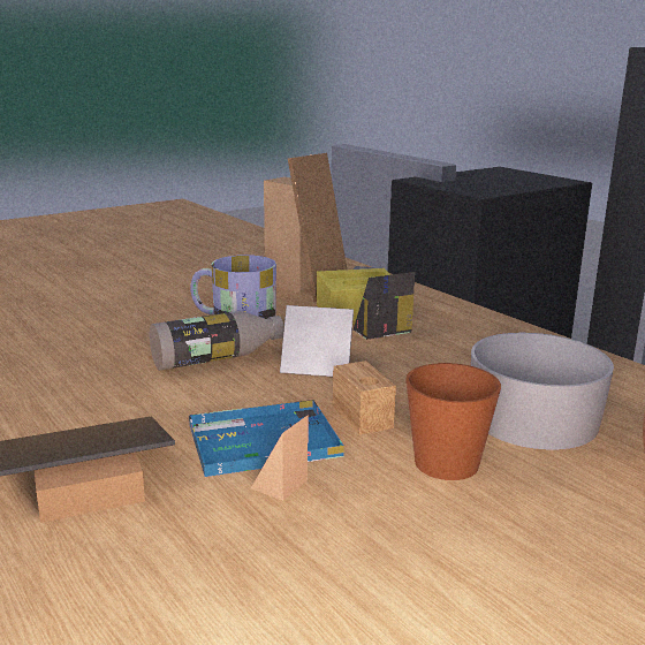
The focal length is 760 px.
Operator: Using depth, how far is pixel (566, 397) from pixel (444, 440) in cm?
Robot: 14.2
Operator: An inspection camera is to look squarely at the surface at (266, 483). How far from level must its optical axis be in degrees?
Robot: 0
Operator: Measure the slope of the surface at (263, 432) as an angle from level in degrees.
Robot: 0
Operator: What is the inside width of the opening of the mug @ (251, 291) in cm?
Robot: 8.3
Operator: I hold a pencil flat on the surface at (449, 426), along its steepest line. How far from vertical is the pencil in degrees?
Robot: 9
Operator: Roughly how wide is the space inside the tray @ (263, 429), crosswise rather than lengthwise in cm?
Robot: 10.2
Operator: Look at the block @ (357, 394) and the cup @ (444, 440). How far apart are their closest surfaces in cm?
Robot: 4.5
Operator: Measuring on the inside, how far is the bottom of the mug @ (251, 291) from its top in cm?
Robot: 8.9
